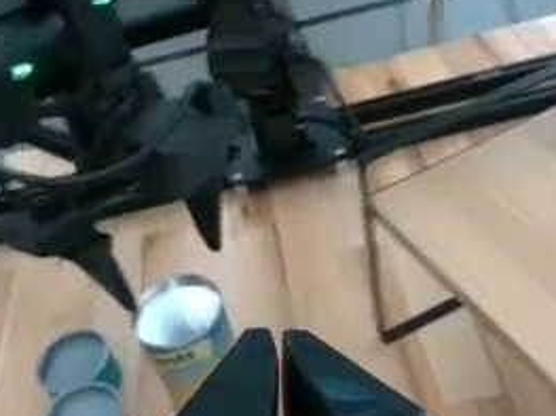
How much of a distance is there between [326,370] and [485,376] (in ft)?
1.507

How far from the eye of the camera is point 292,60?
26.71 inches

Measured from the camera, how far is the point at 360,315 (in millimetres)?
575

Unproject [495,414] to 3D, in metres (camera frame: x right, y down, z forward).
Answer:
(0.151, 0.145, 0.486)

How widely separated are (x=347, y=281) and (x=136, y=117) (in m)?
0.273

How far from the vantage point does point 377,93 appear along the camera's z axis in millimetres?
807

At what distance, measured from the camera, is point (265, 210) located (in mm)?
697

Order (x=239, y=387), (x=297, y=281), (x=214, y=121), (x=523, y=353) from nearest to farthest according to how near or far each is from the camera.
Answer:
(x=239, y=387)
(x=523, y=353)
(x=214, y=121)
(x=297, y=281)

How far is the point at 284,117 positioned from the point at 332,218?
114 mm

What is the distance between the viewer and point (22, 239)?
383 millimetres

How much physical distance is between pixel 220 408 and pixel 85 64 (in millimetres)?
344

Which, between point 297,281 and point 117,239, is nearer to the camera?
point 297,281

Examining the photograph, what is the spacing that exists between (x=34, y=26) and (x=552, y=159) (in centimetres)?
32.3

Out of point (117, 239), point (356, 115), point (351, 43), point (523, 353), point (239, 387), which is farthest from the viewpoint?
point (351, 43)

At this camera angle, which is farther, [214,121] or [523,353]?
[214,121]

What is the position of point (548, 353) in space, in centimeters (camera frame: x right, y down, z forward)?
(13.2, 7.2, 34.6)

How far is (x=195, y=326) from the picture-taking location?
46.6cm

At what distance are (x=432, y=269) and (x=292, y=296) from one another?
0.214 m

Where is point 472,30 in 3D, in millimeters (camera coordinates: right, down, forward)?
(663, -611, 2453)

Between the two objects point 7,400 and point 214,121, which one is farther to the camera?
point 7,400

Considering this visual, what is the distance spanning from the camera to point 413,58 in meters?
0.852

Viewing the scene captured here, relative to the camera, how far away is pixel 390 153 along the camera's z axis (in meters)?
0.726

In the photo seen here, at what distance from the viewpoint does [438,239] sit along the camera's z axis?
0.417 m
